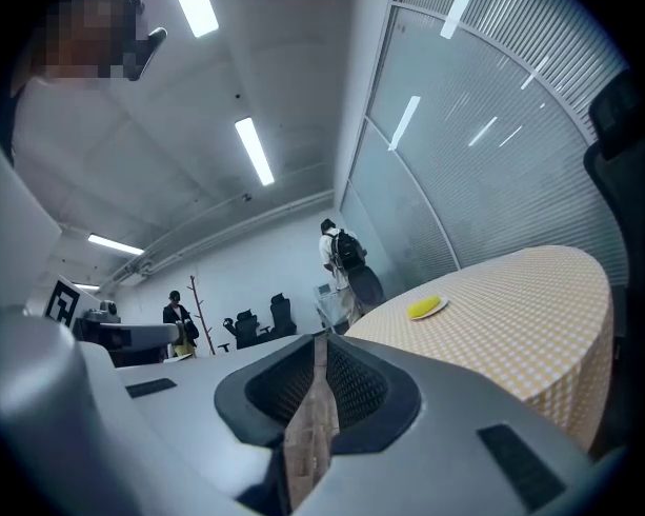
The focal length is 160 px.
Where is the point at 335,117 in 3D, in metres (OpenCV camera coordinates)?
(0.180, -1.947, 1.783)

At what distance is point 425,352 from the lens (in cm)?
31.6

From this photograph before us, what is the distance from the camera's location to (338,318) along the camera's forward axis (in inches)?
102.79

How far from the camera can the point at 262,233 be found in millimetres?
3459

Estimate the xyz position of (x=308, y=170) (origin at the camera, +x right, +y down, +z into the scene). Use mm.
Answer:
(-276, -1794, 3003)

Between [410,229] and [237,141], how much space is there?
2938 mm

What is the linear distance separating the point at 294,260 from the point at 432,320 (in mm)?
3043

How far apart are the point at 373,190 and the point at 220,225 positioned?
354.7cm

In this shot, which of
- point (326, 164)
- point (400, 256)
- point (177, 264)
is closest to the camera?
point (400, 256)

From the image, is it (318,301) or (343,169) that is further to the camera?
(318,301)

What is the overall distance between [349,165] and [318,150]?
1.299m

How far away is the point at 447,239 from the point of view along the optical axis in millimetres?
1044

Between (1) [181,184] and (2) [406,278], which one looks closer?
(2) [406,278]

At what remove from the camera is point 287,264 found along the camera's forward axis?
331.1 centimetres

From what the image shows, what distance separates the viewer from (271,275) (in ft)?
10.701

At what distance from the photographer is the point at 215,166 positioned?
2397 mm

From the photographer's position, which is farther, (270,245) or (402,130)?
(270,245)

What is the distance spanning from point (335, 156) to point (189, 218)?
3.640m

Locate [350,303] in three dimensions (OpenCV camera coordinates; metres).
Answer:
(0.331, 0.534, 1.805)

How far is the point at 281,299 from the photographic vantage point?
9.668 feet

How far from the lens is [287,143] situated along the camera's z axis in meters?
2.538

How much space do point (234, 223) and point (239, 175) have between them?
1.161 m

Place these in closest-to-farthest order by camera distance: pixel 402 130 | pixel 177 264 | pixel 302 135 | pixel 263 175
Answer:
pixel 402 130
pixel 263 175
pixel 302 135
pixel 177 264
